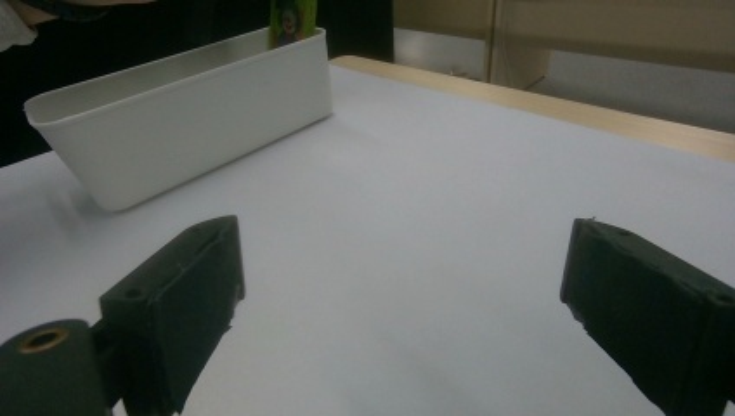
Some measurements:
1. Check the length of the white bin. Measure in m.
around 0.256 metres
2. From the camera, how far is the phone case? Measure in m.
around 0.408 metres
3. How far are the white bin seen at column 182, row 96 and the phone case seen at column 290, row 21 from each other? Measure in m.
around 0.154 metres
